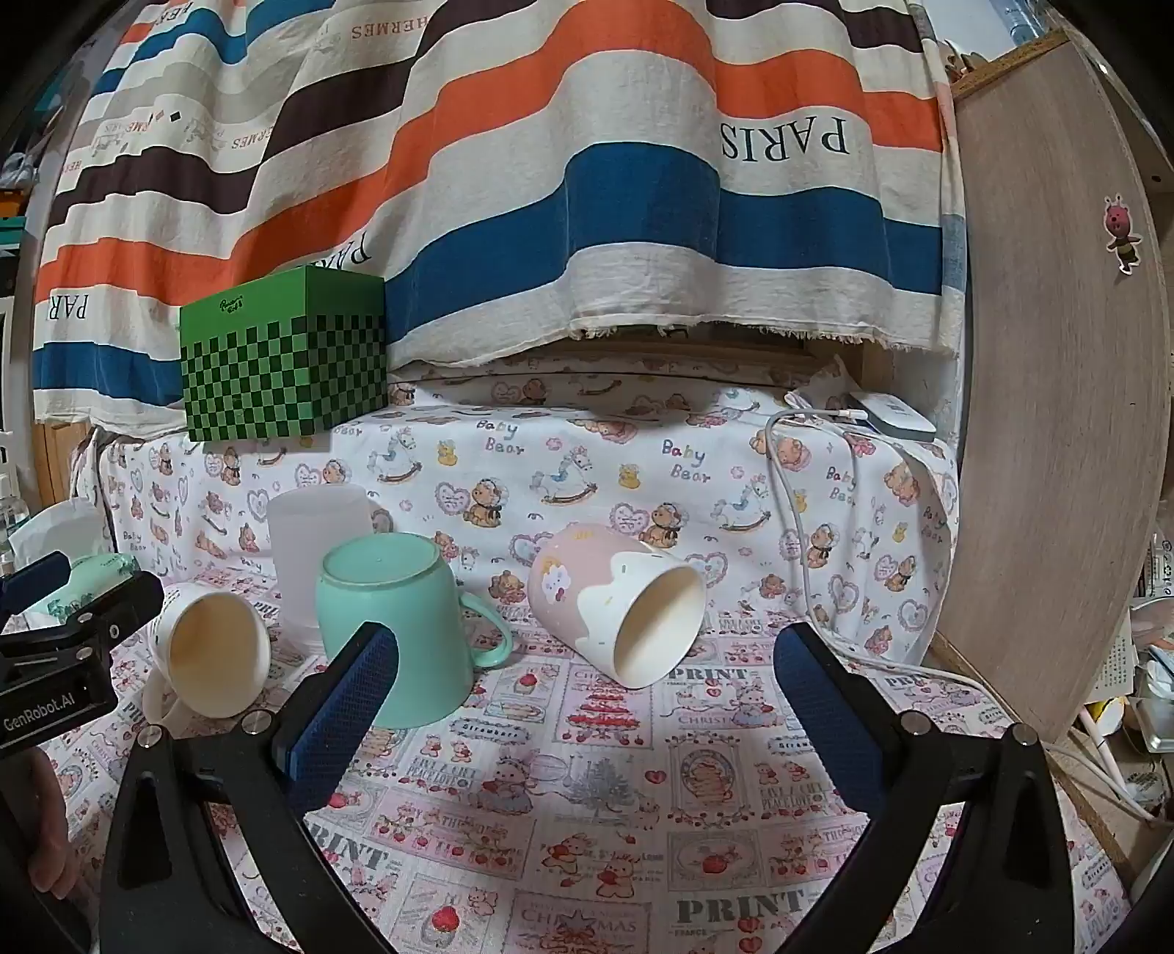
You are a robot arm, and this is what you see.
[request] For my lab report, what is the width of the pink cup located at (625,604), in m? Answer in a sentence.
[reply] The width of the pink cup located at (625,604) is 0.075 m.
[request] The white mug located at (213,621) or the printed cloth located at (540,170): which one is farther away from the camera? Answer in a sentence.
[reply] Ranking the white mug located at (213,621) and the printed cloth located at (540,170) by depth, the farther comes out as the printed cloth.
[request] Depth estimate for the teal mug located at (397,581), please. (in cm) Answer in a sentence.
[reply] From the lens, the teal mug located at (397,581) is about 20.6 cm away.
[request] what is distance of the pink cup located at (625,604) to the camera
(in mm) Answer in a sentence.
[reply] Relative to the camera, the pink cup located at (625,604) sits at a depth of 230 mm.
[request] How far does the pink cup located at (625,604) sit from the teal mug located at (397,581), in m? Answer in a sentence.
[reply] From the teal mug located at (397,581) to the pink cup located at (625,604) it is 0.117 m.
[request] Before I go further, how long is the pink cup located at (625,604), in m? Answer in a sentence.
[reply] The estimated length of the pink cup located at (625,604) is 0.116 m.
